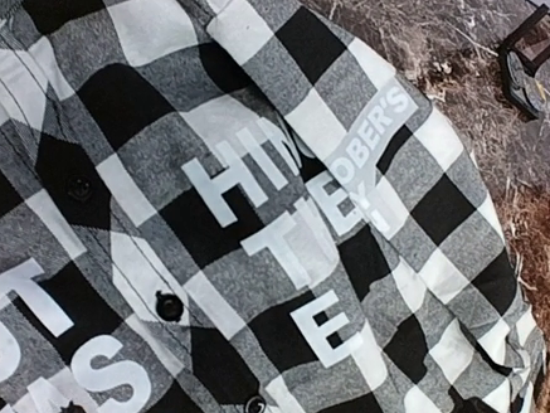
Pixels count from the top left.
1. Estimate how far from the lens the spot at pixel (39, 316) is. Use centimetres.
That's 15.2 centimetres.
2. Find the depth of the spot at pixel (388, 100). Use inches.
Roughly 10.0 inches.
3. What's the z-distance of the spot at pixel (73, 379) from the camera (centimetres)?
Close to 15.4 centimetres.
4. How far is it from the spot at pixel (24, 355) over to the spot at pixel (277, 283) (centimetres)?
About 12.2 centimetres, straight-line.
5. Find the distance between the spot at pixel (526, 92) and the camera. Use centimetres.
42.1 centimetres, roughly.
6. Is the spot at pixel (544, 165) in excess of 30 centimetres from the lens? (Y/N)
Y
